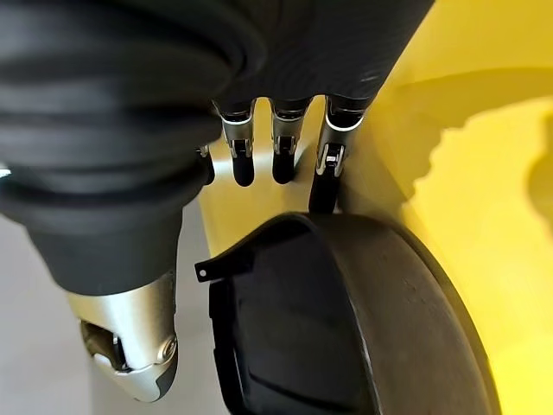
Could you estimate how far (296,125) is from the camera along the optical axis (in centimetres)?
14.7

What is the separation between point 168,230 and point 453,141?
128 mm

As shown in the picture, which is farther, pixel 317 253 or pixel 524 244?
pixel 317 253

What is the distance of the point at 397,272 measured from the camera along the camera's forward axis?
0.368ft

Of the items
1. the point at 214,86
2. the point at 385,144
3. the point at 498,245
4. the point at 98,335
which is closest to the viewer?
the point at 214,86

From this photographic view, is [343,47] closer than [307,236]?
Yes

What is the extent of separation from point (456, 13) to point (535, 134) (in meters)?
0.07

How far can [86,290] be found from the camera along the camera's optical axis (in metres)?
0.07

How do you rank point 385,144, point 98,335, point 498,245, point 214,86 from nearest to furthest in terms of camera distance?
point 214,86, point 98,335, point 498,245, point 385,144

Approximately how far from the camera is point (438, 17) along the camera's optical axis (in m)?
0.13

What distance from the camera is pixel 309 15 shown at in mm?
60

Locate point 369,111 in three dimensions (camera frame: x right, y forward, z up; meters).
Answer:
(0.062, 0.159, 0.064)

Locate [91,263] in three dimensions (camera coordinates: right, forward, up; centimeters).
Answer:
(-4.2, 6.7, -1.0)

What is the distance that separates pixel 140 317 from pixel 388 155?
13.8 cm

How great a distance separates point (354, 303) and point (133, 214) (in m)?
0.08

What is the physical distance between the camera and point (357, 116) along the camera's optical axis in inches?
4.42

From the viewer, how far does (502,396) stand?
114mm

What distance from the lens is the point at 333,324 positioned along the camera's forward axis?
6.54 inches

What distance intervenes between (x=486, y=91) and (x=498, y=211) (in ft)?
0.17

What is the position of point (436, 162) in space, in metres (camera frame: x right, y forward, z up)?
(0.081, 0.128, 0.027)

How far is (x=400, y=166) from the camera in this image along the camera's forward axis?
0.14m

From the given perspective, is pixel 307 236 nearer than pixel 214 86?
No

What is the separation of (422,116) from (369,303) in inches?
3.70
